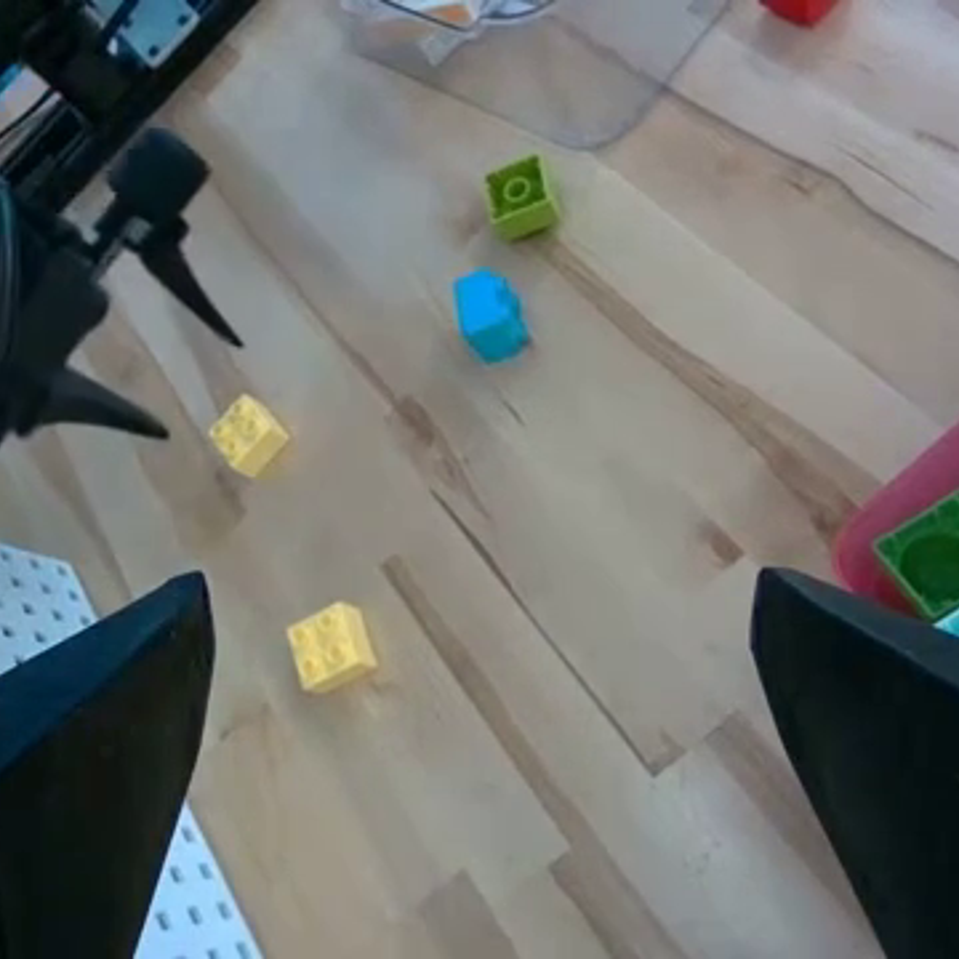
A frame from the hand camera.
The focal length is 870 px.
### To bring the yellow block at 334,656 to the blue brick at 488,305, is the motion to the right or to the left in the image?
Right

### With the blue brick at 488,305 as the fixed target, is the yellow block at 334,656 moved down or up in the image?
Up

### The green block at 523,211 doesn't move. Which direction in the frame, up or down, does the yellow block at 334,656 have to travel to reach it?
Up

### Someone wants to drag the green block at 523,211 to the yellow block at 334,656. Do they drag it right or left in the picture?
Left

